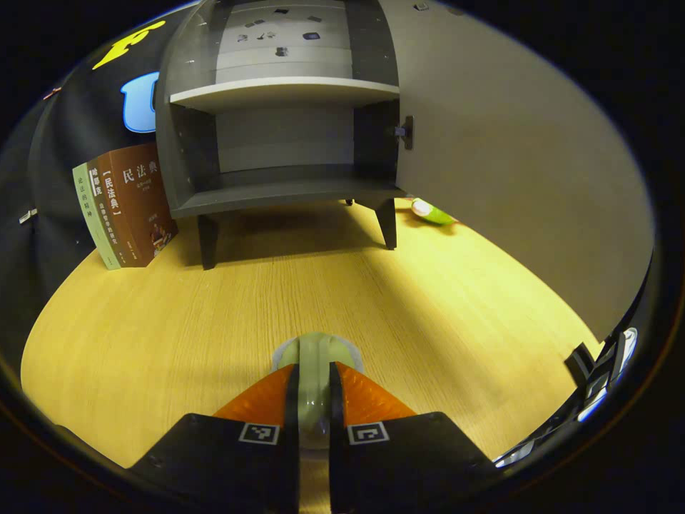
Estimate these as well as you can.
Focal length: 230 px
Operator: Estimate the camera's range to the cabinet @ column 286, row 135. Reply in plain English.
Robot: 47.8 cm from the camera.
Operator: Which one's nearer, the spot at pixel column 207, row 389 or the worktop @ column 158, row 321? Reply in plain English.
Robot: It's the spot at pixel column 207, row 389.
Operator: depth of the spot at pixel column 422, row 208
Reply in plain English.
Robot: Around 48.1 cm.
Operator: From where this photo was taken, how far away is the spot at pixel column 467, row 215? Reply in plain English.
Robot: 21.5 cm or so.
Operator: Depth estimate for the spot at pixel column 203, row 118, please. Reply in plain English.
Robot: I'd say 32.0 cm.
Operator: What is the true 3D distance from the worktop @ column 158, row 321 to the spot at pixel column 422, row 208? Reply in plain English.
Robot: Around 55.2 cm, point to point.
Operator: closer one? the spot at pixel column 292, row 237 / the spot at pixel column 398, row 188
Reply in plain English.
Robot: Looks like the spot at pixel column 398, row 188.
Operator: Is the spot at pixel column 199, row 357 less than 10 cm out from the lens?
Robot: no
